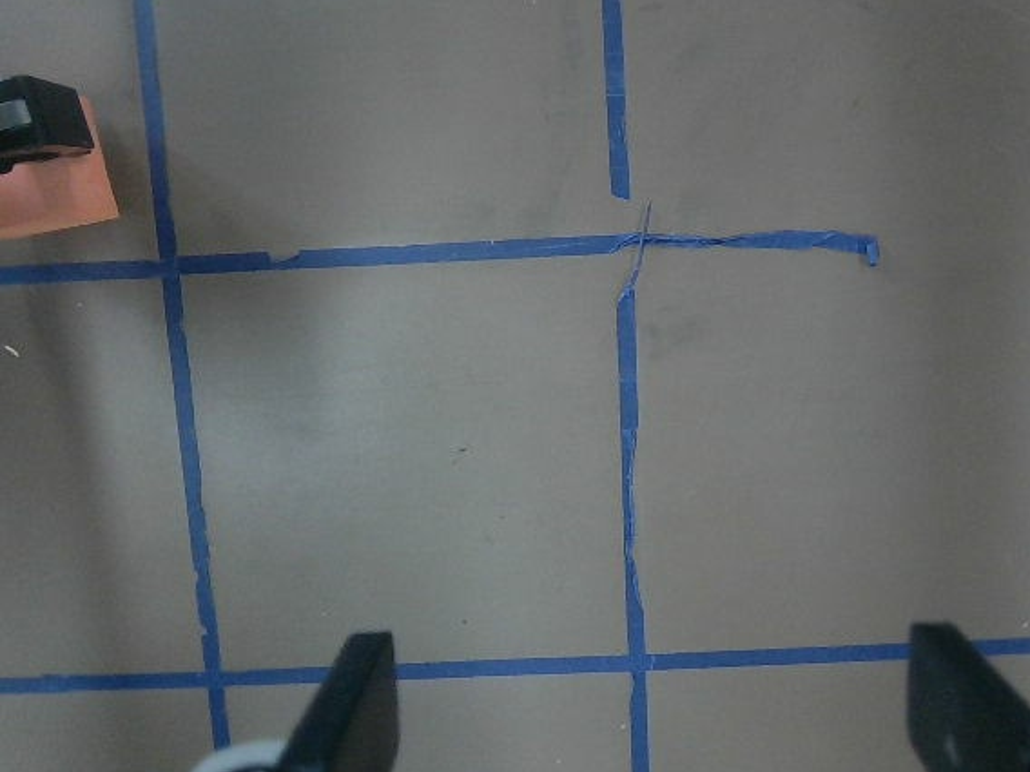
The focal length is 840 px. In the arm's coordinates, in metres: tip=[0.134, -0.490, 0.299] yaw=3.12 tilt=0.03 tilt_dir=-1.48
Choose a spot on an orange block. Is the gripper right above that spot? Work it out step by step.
Orange block: at (62, 193)
Where the gripper would land: (613, 410)
Error right in the image ≈ -0.255 m
Error up in the image ≈ 0.118 m
Image right, in the arm's axes = (cos(yaw), sin(yaw)) = (cos(3.12), sin(3.12)) = (-1.000, 0.022)
Image up, in the arm's axes = (-sin(yaw), cos(yaw)) = (-0.022, -1.000)
Move = error right × image right + error up × image up = -0.255 × (-1.000, 0.022) + 0.118 × (-0.022, -1.000) = (0.252, -0.124) m
Goal = tip + move = (0.134, -0.490) + (0.252, -0.124) = (0.386, -0.614) m
Length of the move = √(0.252² + (-0.124)²) = 0.281 m
Lined up (within 0.02 m)? 0.281 ≥ 0.02, so no
